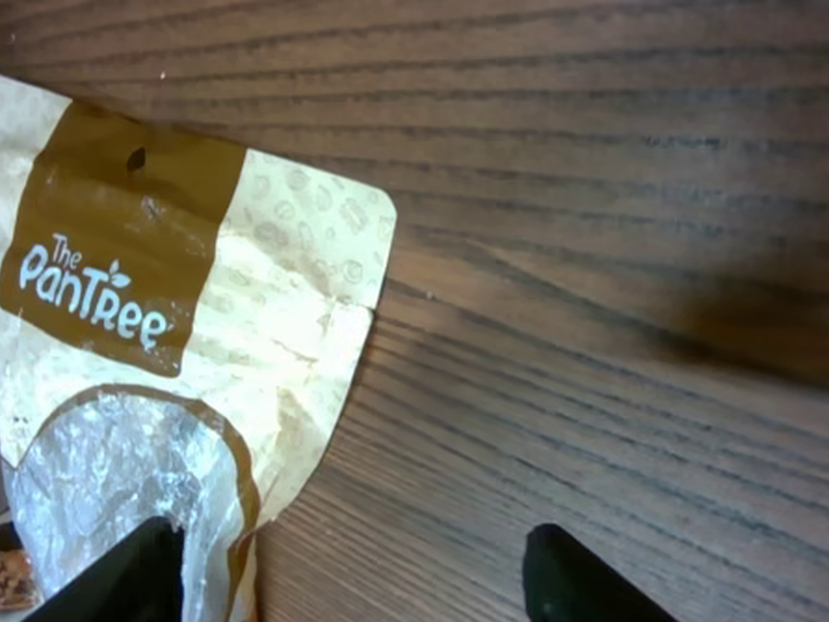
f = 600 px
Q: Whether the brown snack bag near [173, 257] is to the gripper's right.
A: no
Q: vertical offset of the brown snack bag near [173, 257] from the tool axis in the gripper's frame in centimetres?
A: Roughly 2cm up.
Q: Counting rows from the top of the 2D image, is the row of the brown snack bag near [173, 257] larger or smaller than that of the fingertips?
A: The row number is smaller for the brown snack bag near [173, 257].
